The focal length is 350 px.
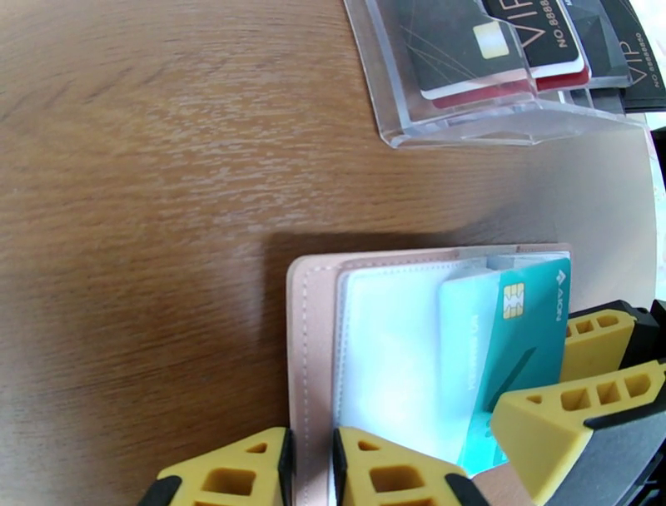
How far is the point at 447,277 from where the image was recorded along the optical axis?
0.317 feet

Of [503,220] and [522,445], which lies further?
[503,220]

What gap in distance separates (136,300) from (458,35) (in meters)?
0.11

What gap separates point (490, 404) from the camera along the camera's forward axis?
98 millimetres

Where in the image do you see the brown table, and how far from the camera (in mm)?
(150,207), 72 mm

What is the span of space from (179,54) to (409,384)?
0.361 ft

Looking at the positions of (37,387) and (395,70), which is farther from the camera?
(395,70)

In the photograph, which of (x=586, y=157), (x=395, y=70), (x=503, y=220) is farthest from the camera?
(x=586, y=157)

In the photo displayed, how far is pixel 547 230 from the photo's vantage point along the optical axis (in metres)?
0.14

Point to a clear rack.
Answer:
(500,124)

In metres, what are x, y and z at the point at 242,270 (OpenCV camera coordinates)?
(-0.017, 0.002, 0.082)

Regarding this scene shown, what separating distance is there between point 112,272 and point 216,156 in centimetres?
3.6

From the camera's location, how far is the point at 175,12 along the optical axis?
6.8 centimetres

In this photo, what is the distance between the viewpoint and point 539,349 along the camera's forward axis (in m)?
0.10

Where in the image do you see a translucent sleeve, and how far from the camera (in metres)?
[392, 358], 0.094 metres

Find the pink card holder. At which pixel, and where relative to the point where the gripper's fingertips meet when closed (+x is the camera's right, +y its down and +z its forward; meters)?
(311, 332), offset (-0.004, -0.031, -0.005)

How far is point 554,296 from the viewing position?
9.3cm

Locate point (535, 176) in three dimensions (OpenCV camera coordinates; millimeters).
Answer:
(99, -39, 131)

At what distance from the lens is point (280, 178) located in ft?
0.28

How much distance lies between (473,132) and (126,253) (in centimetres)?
10.2

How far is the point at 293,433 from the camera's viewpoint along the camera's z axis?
0.281ft
